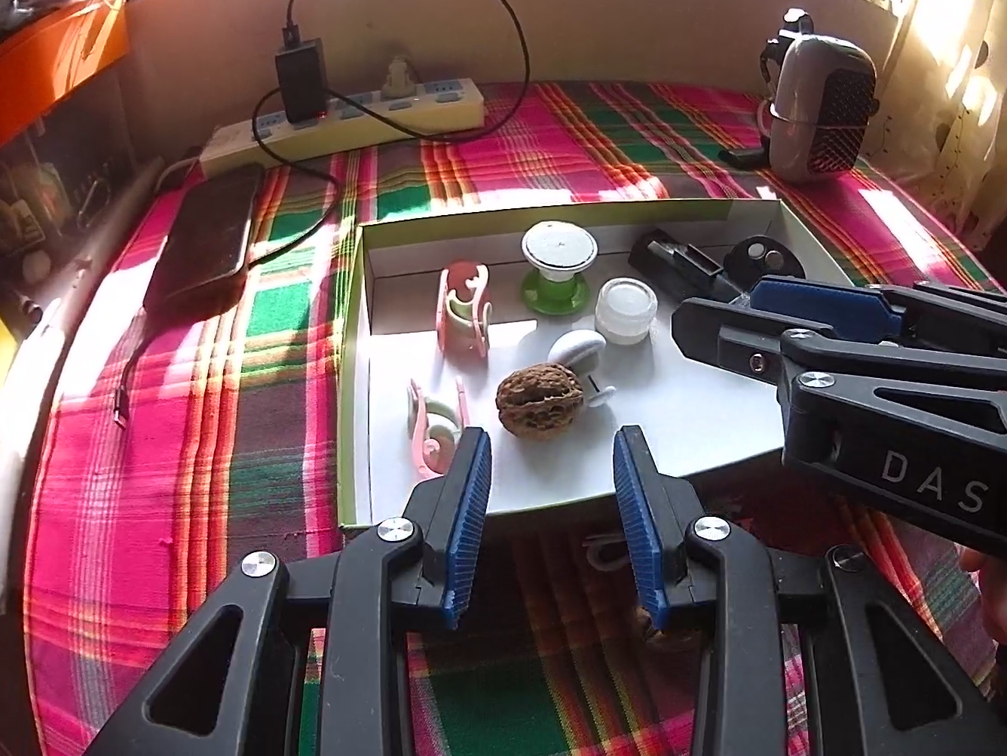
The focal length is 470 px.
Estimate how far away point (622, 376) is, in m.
0.201
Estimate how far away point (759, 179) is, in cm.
34.9
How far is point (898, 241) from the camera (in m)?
0.314
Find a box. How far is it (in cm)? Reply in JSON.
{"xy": [707, 420], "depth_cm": 18.8}
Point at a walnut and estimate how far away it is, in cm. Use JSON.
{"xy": [540, 400], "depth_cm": 16.2}
